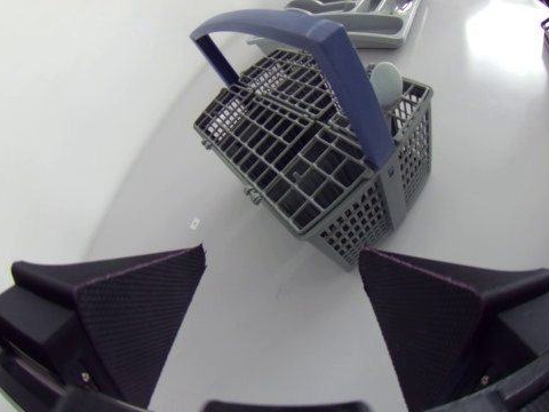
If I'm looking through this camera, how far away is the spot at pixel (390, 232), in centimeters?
24.1 centimeters.

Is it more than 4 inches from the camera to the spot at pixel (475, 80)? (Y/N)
Y.

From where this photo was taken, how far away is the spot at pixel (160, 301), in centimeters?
7.1 centimeters.

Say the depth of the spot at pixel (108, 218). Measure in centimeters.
58.6 centimeters.

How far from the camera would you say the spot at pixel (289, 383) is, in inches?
8.7 inches.

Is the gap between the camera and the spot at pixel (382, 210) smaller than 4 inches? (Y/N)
N.

